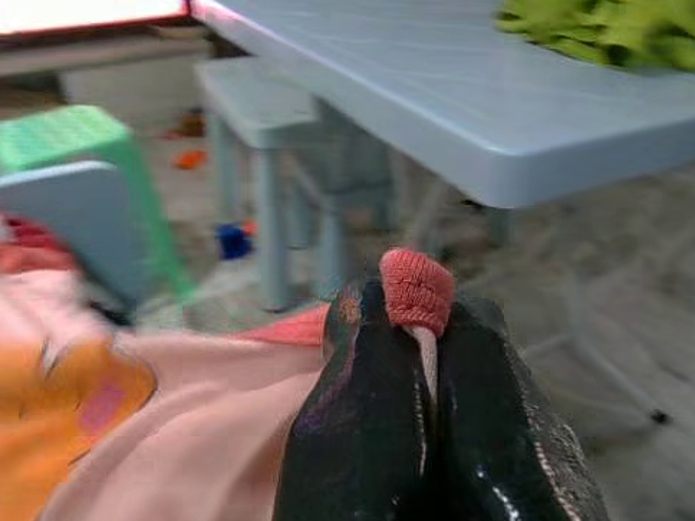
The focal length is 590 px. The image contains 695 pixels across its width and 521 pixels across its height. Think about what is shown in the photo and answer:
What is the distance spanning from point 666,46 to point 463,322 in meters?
0.599

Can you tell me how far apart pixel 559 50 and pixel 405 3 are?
36.7 centimetres

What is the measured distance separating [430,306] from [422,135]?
44.6 centimetres

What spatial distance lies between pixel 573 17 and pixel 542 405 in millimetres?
674

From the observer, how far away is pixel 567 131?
1.333 feet

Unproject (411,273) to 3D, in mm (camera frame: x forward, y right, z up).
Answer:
(83, 9, -2)

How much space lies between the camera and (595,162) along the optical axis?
40.0 cm

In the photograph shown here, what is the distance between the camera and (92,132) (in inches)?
48.13

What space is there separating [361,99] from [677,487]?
851 mm

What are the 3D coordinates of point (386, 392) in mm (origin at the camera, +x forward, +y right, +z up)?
(64, 4, -15)

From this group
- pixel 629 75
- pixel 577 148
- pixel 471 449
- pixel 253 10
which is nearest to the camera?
pixel 471 449

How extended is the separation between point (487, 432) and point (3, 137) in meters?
1.367

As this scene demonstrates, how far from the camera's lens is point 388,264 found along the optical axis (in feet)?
0.280

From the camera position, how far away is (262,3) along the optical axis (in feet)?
3.032

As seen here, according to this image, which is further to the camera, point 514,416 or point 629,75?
point 629,75

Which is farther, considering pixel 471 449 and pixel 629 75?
pixel 629 75

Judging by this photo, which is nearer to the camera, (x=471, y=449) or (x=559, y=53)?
(x=471, y=449)

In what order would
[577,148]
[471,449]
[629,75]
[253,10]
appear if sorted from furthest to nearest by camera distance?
[253,10] > [629,75] > [577,148] > [471,449]

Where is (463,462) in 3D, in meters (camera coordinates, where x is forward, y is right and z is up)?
(0.059, 0.012, -0.021)

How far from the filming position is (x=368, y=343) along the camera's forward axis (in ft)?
0.237

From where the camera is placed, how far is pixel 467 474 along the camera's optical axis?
0.058 m

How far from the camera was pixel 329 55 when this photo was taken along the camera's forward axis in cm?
65.7

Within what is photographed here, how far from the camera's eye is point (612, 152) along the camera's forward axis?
0.400 metres
